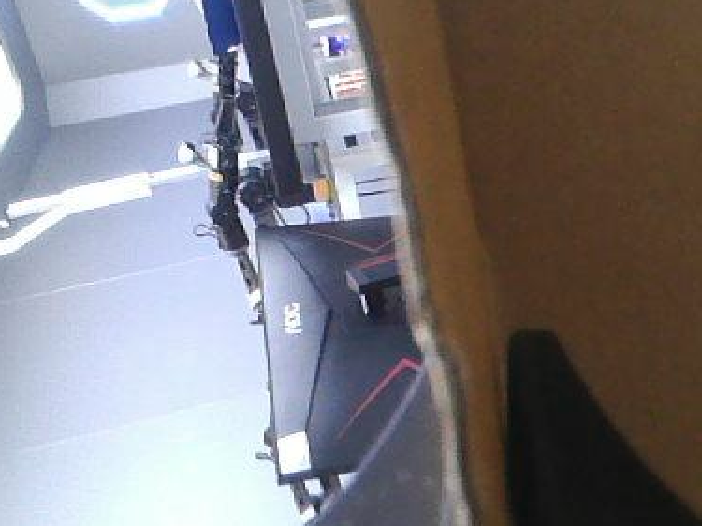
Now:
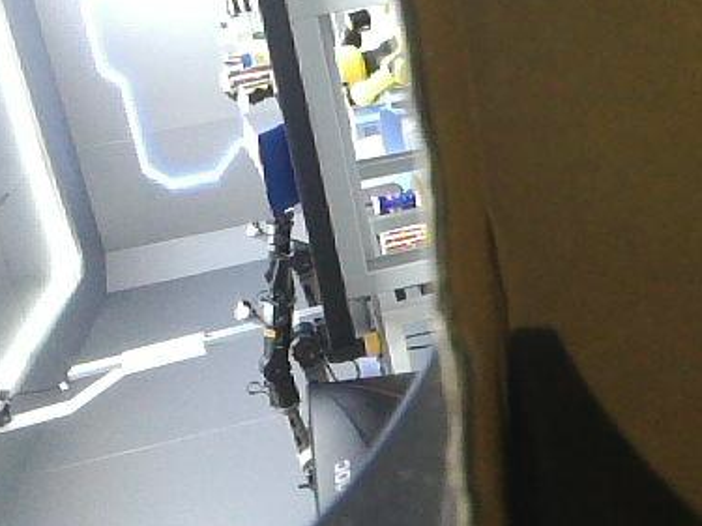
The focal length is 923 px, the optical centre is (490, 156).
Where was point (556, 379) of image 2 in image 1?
on the gripper
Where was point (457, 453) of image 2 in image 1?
on the gripper
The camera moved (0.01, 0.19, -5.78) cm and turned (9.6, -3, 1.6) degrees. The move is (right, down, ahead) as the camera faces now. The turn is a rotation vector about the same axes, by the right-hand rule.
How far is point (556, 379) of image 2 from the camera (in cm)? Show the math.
Same point in image 1: it moves with the camera, so can't triangulate
Depth ≈ 10.1 cm
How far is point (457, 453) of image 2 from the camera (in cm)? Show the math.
Same point in image 1: it moves with the camera, so can't triangulate
Depth ≈ 8.6 cm
